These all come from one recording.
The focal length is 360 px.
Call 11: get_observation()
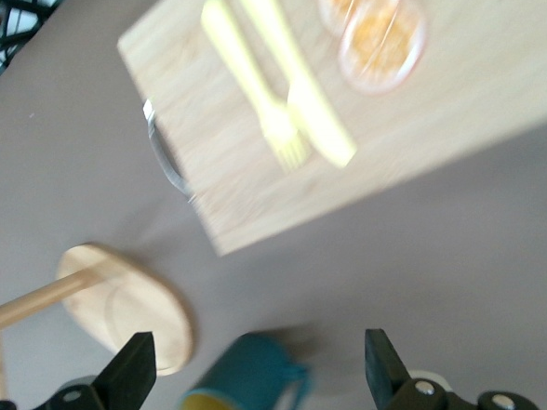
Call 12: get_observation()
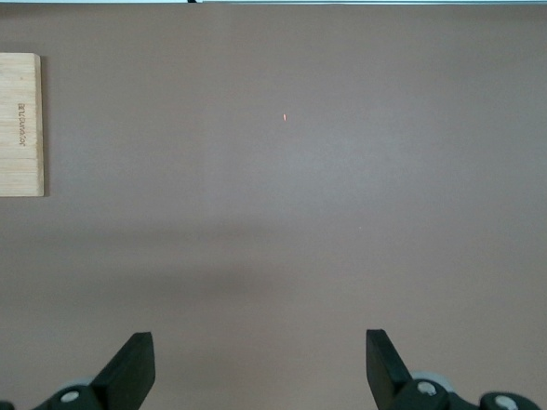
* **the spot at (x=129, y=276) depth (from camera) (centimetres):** 63.2
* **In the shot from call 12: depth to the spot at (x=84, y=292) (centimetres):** 63.4
